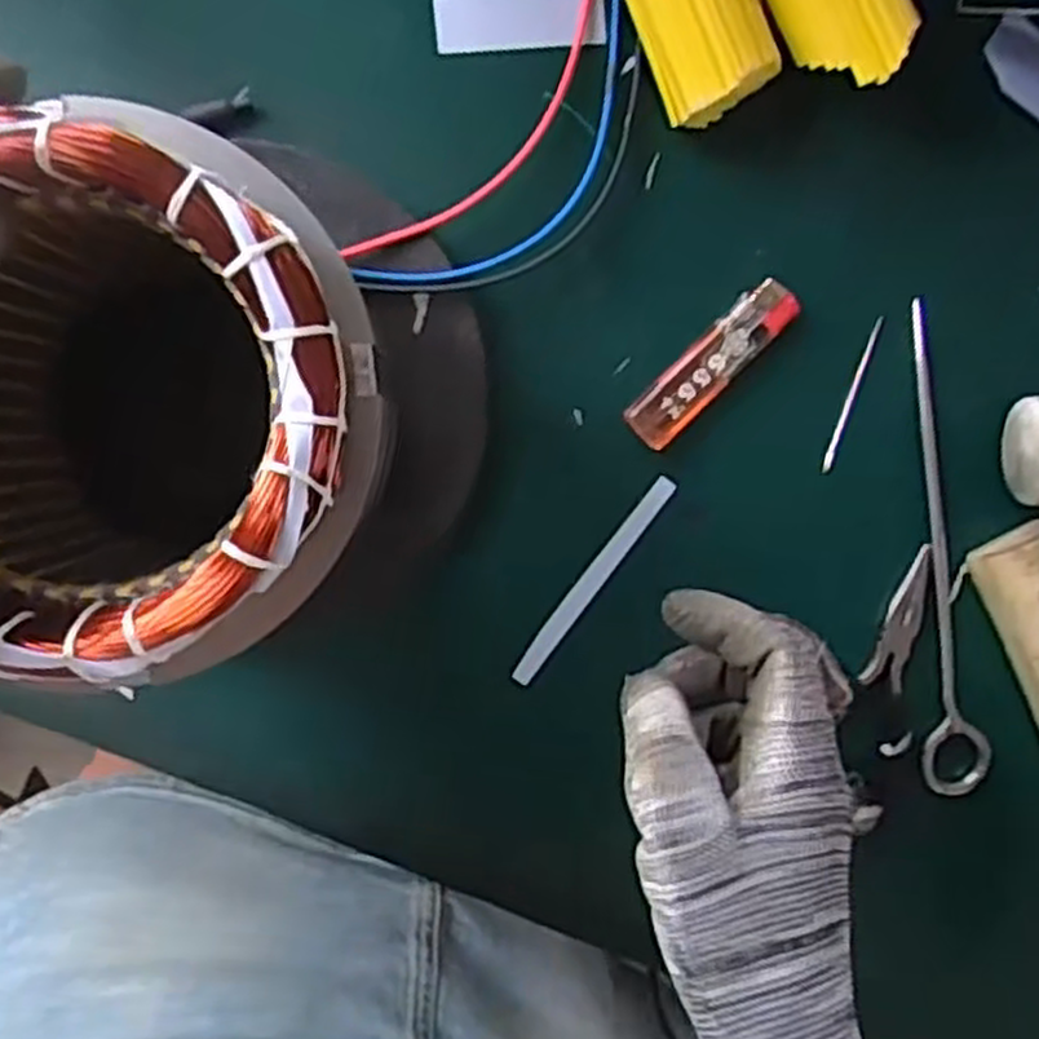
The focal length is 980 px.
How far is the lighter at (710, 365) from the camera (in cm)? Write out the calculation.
Opposite edges: (638, 437), (787, 288)
True size ≈ 9.1 cm
Apparent size = √((787 - 638)² + (437 - 288)²) = 211 px
Distance from the camera = focal length × true size / apparent size = 980 × 9.1 / 211 = 42.3 cm
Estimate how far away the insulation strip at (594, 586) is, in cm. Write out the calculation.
Opposite edges: (670, 478), (514, 682)
True size ≈ 11.3 cm
Apparent size = √((670 - 514)² + (682 - 478)²) = 257 px
Distance from the camera = focal length × true size / apparent size = 980 × 11.3 / 257 = 43.1 cm
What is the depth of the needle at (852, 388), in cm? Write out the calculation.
Opposite edges: (880, 316), (823, 474)
True size ≈ 7.4 cm
Apparent size = √((880 - 823)² + (474 - 316)²) = 168 px
Distance from the camera = focal length × true size / apparent size = 980 × 7.4 / 168 = 43.2 cm
